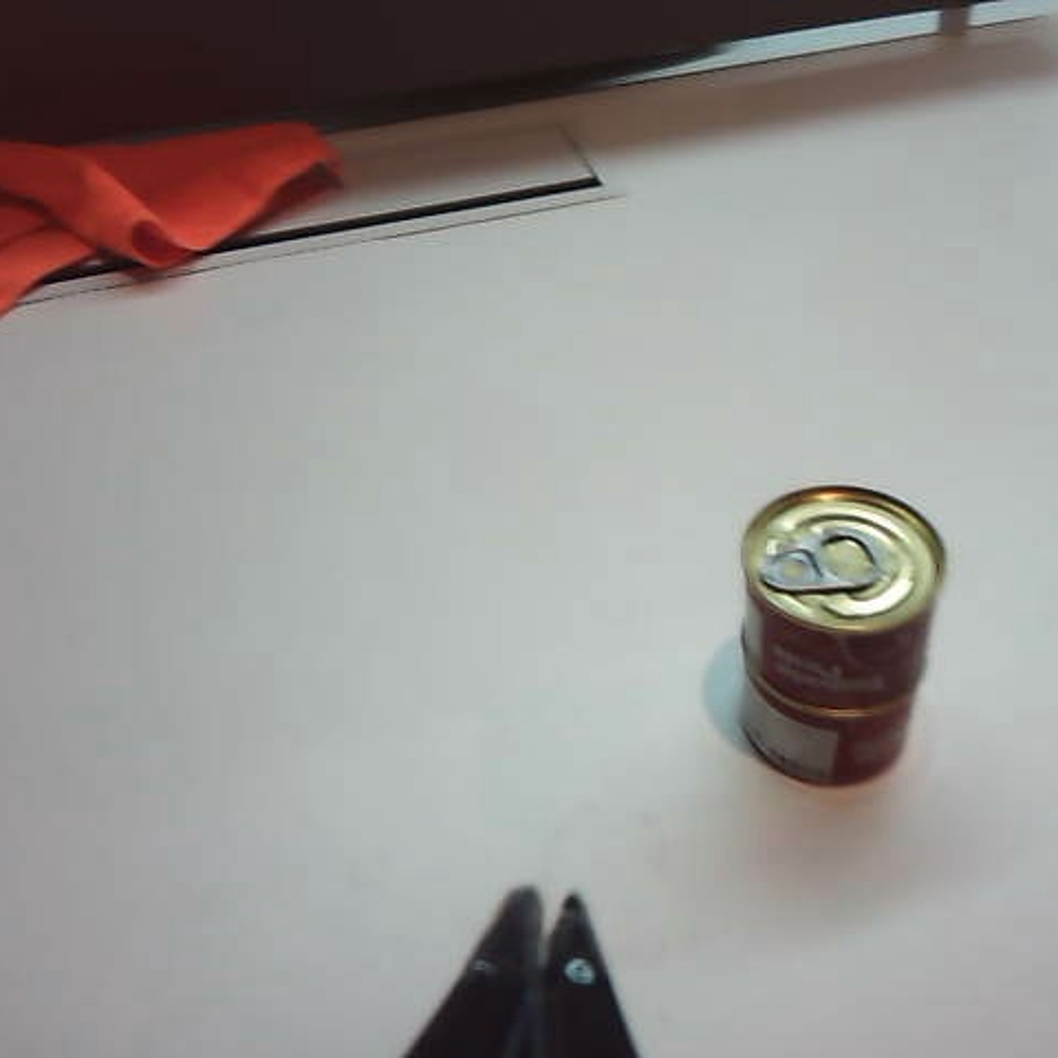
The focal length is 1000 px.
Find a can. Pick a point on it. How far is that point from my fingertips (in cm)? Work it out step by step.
Where the fingertips would meet: at (546, 932), depth: about 9.5 cm
Can: at (843, 563), depth: about 26.4 cm
Ahead = object depth - fingertip depth = 26.4 - 9.5 = 16.9 cm
Right of the fingertips: about 6.2 cm
Down from the fingertips: about -3.0 cm
Distance = sqrt(ahead^2 + right^2 + down^2) = sqrt(16.9^2 + 6.2^2 + (-3.0)^2) = 18.2 cm
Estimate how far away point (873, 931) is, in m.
0.267
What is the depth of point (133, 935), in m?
0.274
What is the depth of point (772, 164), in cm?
60.4
